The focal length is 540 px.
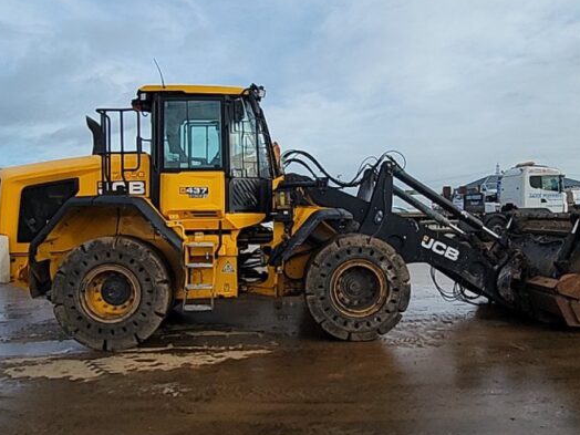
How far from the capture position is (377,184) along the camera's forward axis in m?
6.35

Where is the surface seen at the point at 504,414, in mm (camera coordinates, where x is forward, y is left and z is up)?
(3914, -1575, -1449)

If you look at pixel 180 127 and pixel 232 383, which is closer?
pixel 232 383

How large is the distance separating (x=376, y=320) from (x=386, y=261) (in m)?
0.64

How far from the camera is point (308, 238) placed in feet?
19.9

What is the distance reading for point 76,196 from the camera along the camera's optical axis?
5.85m

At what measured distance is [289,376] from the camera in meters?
4.79

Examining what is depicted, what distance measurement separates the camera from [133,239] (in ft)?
18.8

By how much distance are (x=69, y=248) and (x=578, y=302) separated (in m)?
5.71

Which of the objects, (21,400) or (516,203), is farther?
(516,203)

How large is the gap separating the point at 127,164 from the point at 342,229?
250 centimetres

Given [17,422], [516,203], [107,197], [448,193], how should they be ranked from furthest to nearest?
[448,193]
[516,203]
[107,197]
[17,422]

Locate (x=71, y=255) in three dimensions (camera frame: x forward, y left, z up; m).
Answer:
(5.59, 2.28, -0.39)

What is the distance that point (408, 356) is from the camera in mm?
5305

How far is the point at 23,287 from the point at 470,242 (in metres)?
5.43

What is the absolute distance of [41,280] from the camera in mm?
6038

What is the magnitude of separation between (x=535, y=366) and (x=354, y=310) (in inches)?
72.2

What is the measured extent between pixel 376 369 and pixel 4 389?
10.7ft

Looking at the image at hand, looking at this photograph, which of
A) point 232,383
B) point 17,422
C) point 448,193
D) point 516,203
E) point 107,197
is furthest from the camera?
point 448,193

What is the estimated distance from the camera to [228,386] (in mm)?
4565

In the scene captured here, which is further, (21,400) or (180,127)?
(180,127)

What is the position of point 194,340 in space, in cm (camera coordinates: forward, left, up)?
(609, 109, -140)

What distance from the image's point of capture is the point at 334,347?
566cm
